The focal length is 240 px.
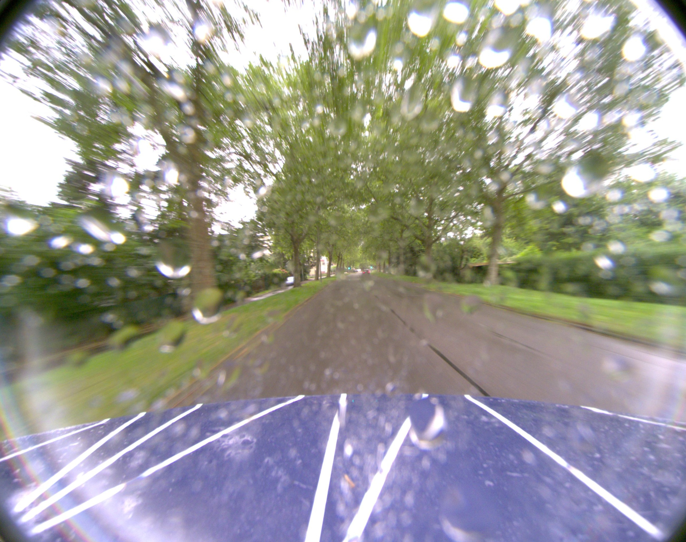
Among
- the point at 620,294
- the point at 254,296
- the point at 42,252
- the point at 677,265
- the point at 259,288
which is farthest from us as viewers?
the point at 259,288

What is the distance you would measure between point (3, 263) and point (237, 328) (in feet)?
26.1

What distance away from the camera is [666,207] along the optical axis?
44521mm

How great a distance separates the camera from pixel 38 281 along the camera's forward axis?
27.2 feet

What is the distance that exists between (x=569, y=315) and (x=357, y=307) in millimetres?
6745

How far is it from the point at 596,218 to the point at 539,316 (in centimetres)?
3866

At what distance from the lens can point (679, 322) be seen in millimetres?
5010

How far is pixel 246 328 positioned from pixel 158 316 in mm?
10678

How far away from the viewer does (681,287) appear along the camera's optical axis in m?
9.65

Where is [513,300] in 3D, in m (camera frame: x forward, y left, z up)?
(9.03, -6.34, -1.01)

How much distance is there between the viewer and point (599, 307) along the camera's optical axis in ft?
23.2

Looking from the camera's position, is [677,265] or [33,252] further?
[677,265]

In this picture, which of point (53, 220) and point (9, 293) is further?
point (53, 220)

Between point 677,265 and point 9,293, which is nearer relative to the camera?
point 9,293

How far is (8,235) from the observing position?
785cm

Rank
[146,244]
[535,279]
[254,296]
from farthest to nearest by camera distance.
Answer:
[254,296] > [535,279] > [146,244]

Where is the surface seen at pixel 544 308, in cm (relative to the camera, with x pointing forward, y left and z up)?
(711, -589, -104)

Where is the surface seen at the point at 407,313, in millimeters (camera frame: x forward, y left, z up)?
(8551, -2258, -1419)

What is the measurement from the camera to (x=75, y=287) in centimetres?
884

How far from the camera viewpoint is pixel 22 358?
798 centimetres

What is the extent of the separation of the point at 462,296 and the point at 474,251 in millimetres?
32709

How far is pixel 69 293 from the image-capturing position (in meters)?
9.22

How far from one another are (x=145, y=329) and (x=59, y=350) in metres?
3.93
